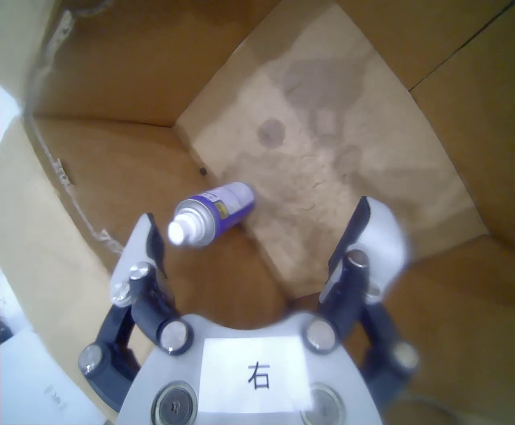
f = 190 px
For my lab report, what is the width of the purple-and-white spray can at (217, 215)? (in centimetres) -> Somewhere near 4.3 centimetres.
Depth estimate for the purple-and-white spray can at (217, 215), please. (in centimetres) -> Close to 16.8 centimetres.
